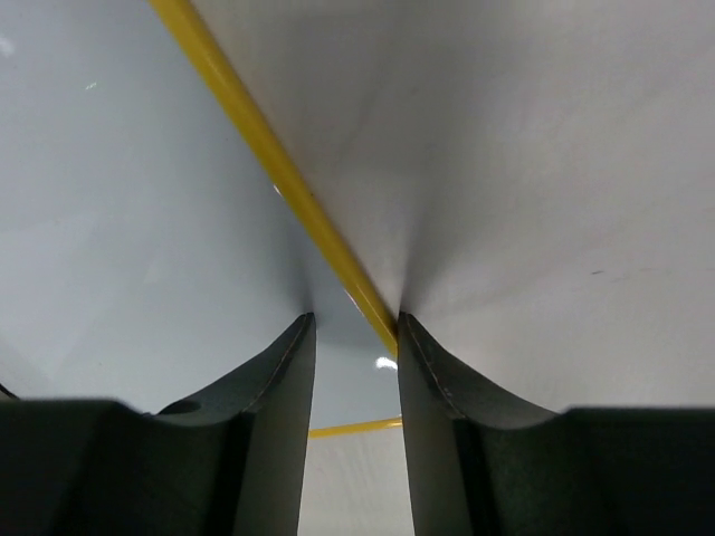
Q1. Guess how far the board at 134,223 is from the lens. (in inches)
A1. 5.9

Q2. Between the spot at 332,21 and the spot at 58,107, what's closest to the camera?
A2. spot at 332,21

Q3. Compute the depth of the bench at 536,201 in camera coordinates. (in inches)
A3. 4.8

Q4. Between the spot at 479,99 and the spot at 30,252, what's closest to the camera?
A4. spot at 479,99

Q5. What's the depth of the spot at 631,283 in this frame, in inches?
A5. 5.4

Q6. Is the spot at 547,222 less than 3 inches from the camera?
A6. No

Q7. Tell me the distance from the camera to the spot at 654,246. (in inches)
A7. 5.0

